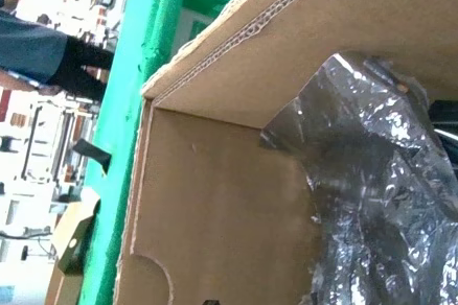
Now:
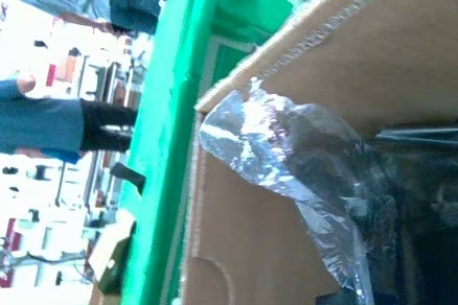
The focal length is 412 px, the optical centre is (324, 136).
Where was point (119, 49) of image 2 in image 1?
[93, 19]
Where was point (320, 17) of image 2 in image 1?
[259, 4]
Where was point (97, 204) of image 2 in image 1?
[67, 178]
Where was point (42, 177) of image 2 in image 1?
[8, 148]
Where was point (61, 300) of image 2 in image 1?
[24, 277]
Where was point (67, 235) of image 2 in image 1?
[33, 210]
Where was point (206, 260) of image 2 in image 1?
[144, 257]
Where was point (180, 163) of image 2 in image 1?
hidden
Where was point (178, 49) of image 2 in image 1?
[147, 23]
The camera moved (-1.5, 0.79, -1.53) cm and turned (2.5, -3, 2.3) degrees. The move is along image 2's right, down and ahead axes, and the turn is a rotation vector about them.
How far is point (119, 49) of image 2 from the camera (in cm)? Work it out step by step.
Match in image 1: (93, 19)
Lens distortion: small
Corrected for the turn = (93, 19) rotated by (-2.5, 3, -2.3) degrees = (119, 50)
Shift in y = 50 - 49 = 1 px, too small to triangulate
Depth ≈ 630.0 cm
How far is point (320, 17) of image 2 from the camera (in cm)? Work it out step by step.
Match in image 1: (259, 4)
Lens distortion: small
Corrected for the turn = (259, 4) rotated by (-2.5, 3, -2.3) degrees = (277, 27)
Shift in x = 277 - 320 = -43 px
Pixels from centre = 277 - 324 = -47 px
Depth = (focal length * move right - pixels from centre * move ahead) / shift = (412 * (-1.5) - (-47) * (-1.53)) / (-43) = (-618 - 71.91) / (-43) = -689.91 / (-43) = 16.0 cm
